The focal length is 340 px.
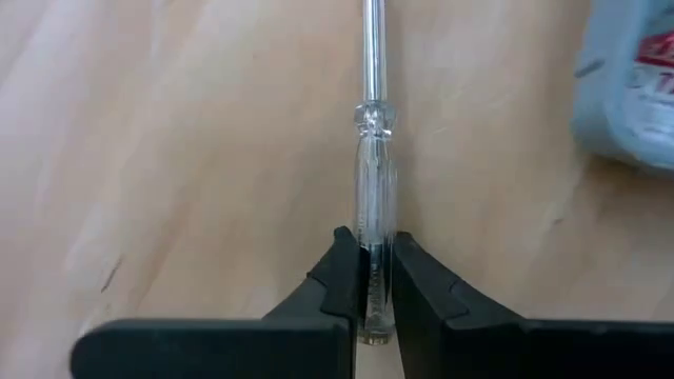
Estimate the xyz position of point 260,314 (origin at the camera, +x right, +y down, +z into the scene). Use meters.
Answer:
(-0.024, 0.037, 0.103)

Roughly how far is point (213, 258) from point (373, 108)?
0.064 meters

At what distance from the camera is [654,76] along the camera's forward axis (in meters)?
0.094

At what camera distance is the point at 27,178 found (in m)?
0.103

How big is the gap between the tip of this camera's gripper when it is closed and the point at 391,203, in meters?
0.020

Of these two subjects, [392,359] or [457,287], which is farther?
[392,359]

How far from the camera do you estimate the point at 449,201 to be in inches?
3.89

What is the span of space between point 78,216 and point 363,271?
8.8cm

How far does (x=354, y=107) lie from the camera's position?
0.099 meters

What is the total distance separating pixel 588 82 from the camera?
0.313 feet

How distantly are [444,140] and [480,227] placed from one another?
0.028 meters

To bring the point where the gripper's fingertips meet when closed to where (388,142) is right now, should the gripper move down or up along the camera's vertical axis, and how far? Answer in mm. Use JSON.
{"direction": "up", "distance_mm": 33}

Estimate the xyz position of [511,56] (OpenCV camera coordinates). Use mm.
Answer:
(49, -39, 98)

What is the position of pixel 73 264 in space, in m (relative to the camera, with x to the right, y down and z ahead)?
(-0.082, 0.022, 0.104)

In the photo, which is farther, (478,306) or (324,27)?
(324,27)

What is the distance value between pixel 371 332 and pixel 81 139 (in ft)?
0.339

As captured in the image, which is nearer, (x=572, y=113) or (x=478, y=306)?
(x=478, y=306)

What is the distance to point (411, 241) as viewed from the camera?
100mm

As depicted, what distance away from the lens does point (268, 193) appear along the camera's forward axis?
100mm

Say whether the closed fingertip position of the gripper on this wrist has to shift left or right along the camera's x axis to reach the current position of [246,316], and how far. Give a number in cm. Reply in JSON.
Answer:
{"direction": "left", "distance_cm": 3.8}

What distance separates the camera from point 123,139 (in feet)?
0.334

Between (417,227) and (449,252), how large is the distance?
0.012 m

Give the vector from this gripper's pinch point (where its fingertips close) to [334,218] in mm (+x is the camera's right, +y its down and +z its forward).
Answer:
(-12, -11, -10)

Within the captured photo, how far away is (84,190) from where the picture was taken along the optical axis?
0.103 meters
